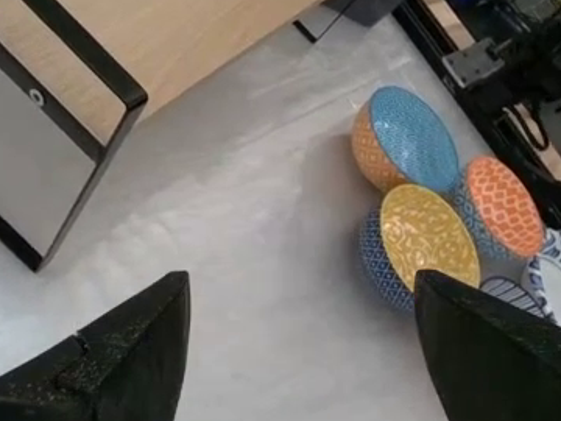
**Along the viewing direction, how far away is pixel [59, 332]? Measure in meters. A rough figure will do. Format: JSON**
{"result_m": 0.30}

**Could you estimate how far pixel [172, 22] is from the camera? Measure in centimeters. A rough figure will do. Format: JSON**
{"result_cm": 25}

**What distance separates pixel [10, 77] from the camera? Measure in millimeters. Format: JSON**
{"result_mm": 201}

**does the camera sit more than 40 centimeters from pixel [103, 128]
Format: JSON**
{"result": false}

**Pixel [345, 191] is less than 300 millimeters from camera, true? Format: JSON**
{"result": false}

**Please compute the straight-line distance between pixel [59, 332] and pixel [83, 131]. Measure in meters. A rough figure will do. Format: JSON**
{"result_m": 0.15}

